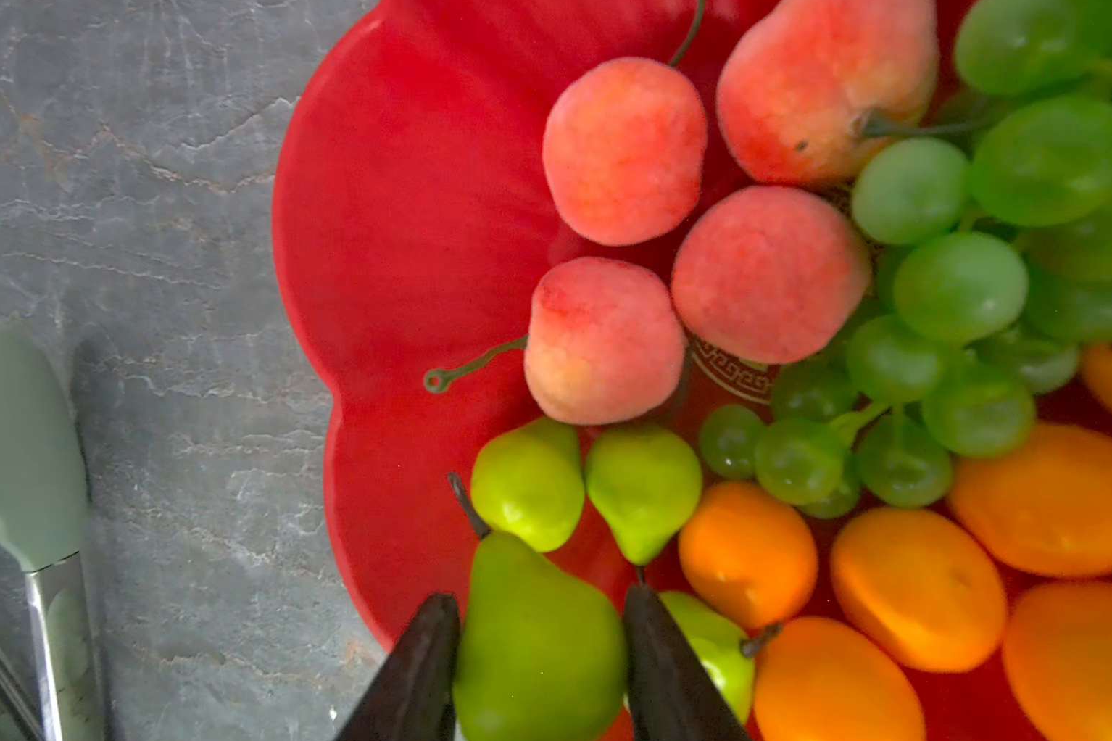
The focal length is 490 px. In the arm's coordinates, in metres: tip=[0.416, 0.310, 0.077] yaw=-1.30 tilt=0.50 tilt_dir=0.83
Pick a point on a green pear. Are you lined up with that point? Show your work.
Green pear: pixel (542, 648)
Where the gripper would land: (544, 616)
Error right in the picture ≈ 0.005 m
Error up in the picture ≈ 0.006 m (as if seen from straight overhead; perspective puts the point's pixel below the landing spot)
Picture right, in the arm's axes = (cos(yaw), sin(yaw)) = (cos(-1.30), sin(-1.30)) = (0.267, -0.964)
Picture up, in the arm's axes = (-sin(yaw), cos(yaw)) = (0.964, 0.267)
Move = error right × picture right + error up × picture up = 0.005 × (0.267, -0.964) + 0.006 × (0.964, 0.267) = (0.007, -0.003) m
Goal = tip + move = (0.416, 0.310) + (0.007, -0.003) = (0.423, 0.307) m
Distance to move = √(0.007² + (-0.003)²) = 0.008 m
Lined up (within 0.02 m)? 0.008 < 0.02, so yes
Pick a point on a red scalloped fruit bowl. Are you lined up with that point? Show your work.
Red scalloped fruit bowl: pixel (421, 234)
Where the gripper would land: (544, 616)
Error right in the picture ≈ -0.044 m
Error up in the picture ≈ 0.076 m
Picture right, in the arm's axes = (cos(yaw), sin(yaw)) = (cos(-1.30), sin(-1.30)) = (0.267, -0.964)
Picture up, in the arm's axes = (-sin(yaw), cos(yaw)) = (0.964, 0.267)
Move = error right × picture right + error up × picture up = -0.044 × (0.267, -0.964) + 0.076 × (0.964, 0.267) = (0.062, 0.063) m
Goal = tip + move = (0.416, 0.310) + (0.062, 0.063) = (0.478, 0.373) m
Distance to move = √(0.062² + 0.063²) = 0.088 m
Lined up (within 0.02 m)? 0.088 ≥ 0.02, so no
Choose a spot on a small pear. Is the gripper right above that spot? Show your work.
Small pear: pixel (528, 470)
Where the gripper would land: (544, 616)
Error right in the picture ≈ -0.013 m
Error up in the picture ≈ 0.018 m
Picture right, in the arm's axes = (cos(yaw), sin(yaw)) = (cos(-1.30), sin(-1.30)) = (0.267, -0.964)
Picture up, in the arm's axes = (-sin(yaw), cos(yaw)) = (0.964, 0.267)
Move = error right × picture right + error up × picture up = -0.013 × (0.267, -0.964) + 0.018 × (0.964, 0.267) = (0.014, 0.017) m
Goal = tip + move = (0.416, 0.310) + (0.014, 0.017) = (0.430, 0.327) m
Distance to move = √(0.014² + 0.017²) = 0.022 m
Lined up (within 0.02 m)? 0.022 ≥ 0.02, so no
